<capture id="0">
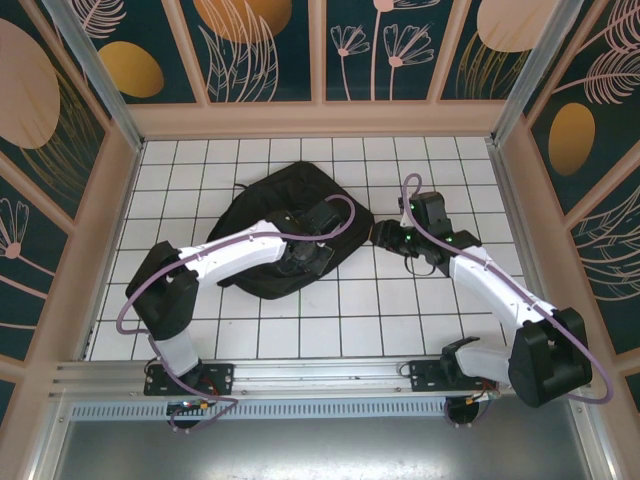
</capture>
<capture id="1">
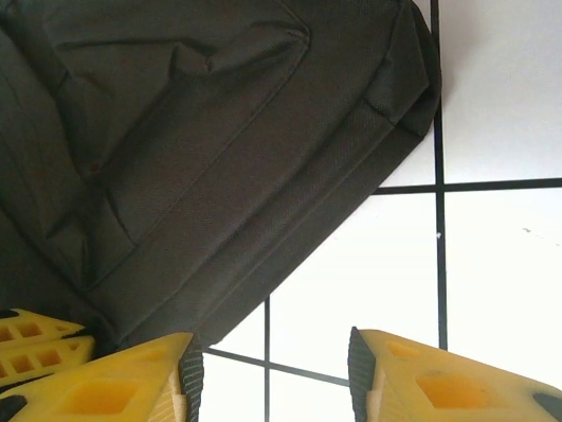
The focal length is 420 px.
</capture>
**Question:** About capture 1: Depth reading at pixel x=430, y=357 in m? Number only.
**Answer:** 0.076

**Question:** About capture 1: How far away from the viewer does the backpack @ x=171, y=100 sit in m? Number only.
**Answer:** 0.210

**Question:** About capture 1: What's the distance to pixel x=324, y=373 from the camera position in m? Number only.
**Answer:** 0.230

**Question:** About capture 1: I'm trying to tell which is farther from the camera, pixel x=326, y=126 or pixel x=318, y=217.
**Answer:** pixel x=318, y=217

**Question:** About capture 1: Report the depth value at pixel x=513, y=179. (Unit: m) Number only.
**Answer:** 0.183

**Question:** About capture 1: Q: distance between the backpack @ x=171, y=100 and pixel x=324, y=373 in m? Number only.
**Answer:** 0.166

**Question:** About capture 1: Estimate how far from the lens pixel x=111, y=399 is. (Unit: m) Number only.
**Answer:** 0.070

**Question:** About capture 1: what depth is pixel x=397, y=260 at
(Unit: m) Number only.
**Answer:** 0.210

